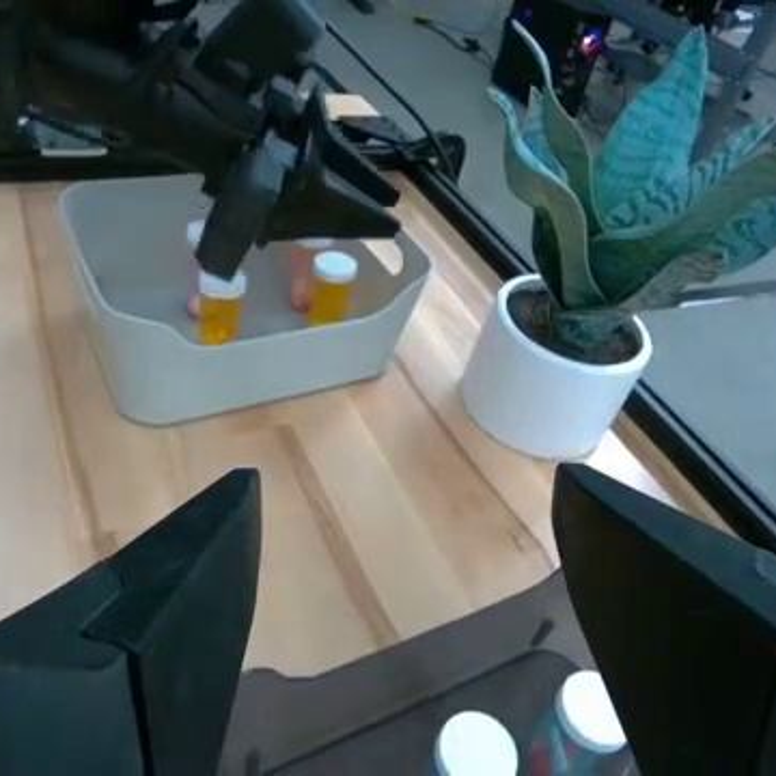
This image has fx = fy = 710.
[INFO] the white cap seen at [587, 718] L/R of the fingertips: right
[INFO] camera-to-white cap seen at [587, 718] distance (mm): 242
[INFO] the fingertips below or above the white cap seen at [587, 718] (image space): above
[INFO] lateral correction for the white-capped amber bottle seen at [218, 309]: left
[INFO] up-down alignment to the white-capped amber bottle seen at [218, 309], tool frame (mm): down: 45
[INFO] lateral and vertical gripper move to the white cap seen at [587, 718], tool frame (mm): right: 70, down: 138
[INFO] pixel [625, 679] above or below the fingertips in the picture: below
